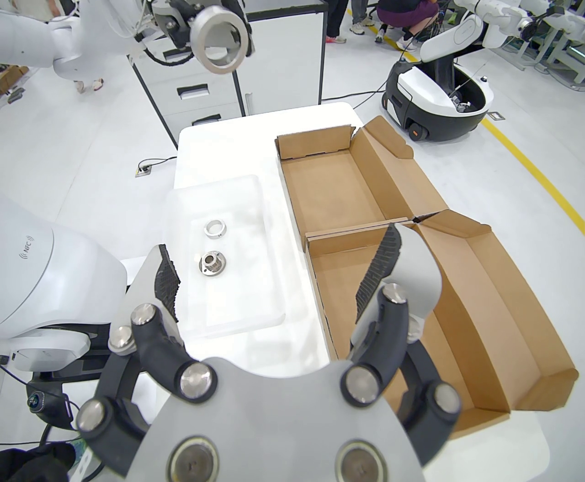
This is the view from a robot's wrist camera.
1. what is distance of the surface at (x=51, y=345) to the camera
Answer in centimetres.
36.7 centimetres
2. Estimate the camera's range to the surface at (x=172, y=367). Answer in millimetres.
62 millimetres
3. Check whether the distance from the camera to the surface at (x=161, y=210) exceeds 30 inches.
Yes
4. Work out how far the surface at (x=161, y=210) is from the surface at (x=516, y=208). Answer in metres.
2.261 metres
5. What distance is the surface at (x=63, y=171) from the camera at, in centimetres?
170.3 centimetres
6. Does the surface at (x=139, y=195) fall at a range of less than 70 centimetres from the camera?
No
